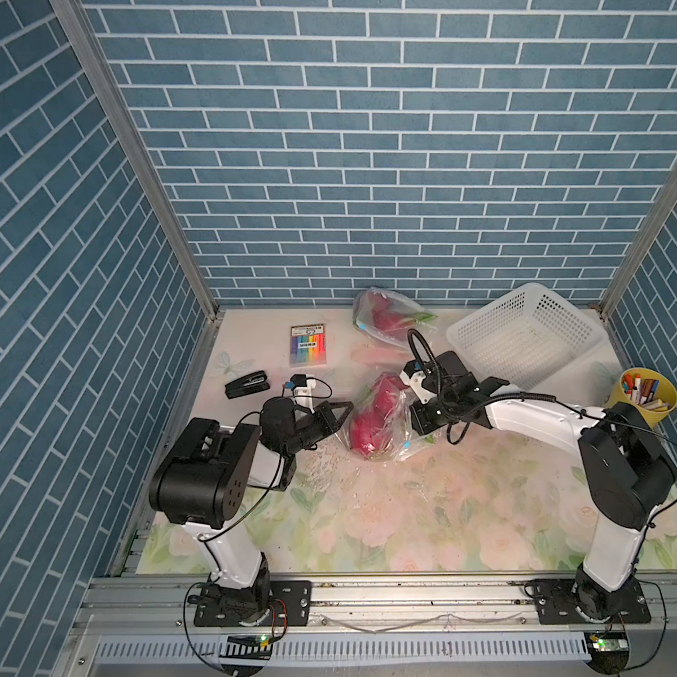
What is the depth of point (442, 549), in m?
0.819
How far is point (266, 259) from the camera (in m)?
1.133
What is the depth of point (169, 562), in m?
0.804
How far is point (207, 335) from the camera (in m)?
1.224
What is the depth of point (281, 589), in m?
0.762
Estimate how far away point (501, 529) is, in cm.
84.4
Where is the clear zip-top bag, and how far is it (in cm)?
(381, 426), 82.3 cm
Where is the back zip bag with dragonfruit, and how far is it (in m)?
(382, 313), 1.070 m
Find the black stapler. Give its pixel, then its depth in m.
(255, 382), 1.043 m
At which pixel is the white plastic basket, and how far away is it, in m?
(526, 335), 1.171 m
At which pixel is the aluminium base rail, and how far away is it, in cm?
(369, 628), 73.3 cm
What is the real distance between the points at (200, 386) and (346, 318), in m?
0.421
